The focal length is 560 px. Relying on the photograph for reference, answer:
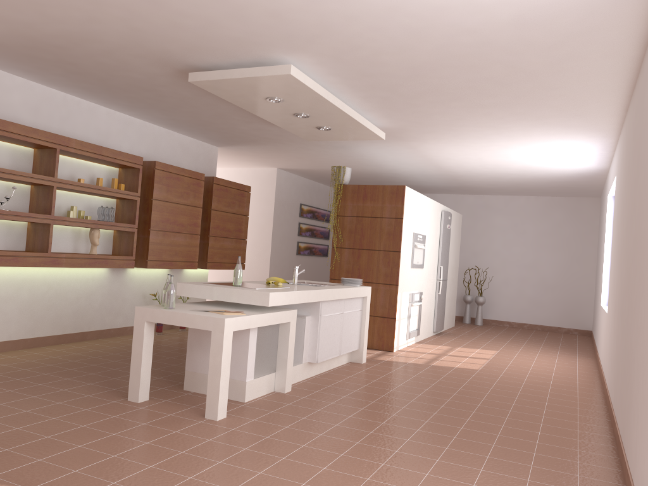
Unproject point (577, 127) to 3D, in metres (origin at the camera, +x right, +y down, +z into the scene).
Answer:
(2.44, -1.11, 5.40)

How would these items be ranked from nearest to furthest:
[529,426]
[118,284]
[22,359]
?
[529,426], [22,359], [118,284]

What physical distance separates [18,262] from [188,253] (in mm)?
2278

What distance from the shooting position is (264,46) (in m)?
3.87

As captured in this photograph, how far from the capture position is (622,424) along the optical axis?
136 inches

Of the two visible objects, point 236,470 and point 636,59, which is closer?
point 236,470

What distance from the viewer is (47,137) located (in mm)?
4959

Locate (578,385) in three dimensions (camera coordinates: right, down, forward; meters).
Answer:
(2.50, 1.40, 5.51)

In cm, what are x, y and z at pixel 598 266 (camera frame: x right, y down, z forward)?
(435, 38, 887)

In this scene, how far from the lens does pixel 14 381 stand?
13.5ft

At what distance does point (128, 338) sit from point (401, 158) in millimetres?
4197

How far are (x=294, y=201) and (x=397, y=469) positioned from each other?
7.47 m

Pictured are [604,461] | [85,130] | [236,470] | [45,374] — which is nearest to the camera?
[236,470]

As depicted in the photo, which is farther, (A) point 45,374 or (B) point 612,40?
(A) point 45,374

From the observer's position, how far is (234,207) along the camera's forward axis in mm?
7693

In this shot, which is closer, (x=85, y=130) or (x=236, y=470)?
(x=236, y=470)

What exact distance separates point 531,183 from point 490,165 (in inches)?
65.5

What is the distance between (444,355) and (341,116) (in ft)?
10.7

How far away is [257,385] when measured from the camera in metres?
4.15

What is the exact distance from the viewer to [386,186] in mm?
6825

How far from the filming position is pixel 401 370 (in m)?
5.61

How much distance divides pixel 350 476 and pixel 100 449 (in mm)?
1295

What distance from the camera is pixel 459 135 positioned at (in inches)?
240
